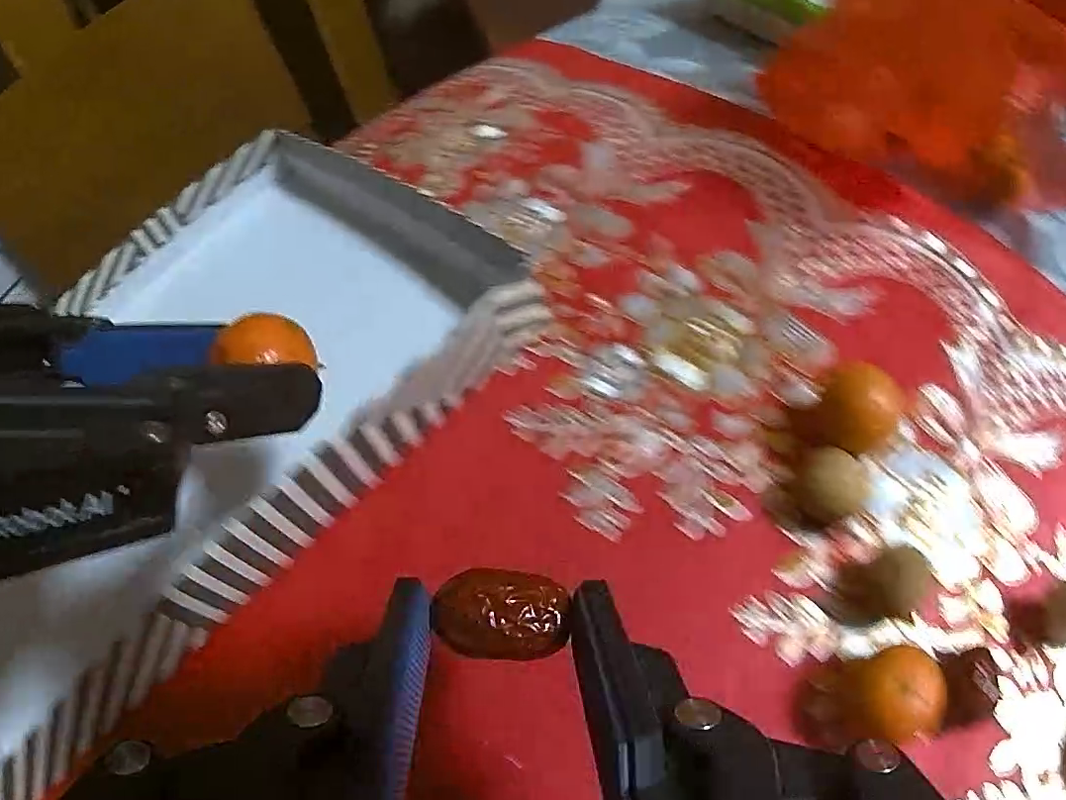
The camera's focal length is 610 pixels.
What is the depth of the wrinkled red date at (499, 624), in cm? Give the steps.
Actual span ≈ 1.9 cm
Opposite edges: (497, 661), (503, 570)
Apparent span = √((503 − 497)² + (661 − 570)²) = 91 px
Distance from the camera = focal length × actual span ÷ apparent span = 610 × 1.9 ÷ 91 = 12.7 cm
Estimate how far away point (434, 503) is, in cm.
21.2
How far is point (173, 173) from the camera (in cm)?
57.8
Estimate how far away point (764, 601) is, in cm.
17.2
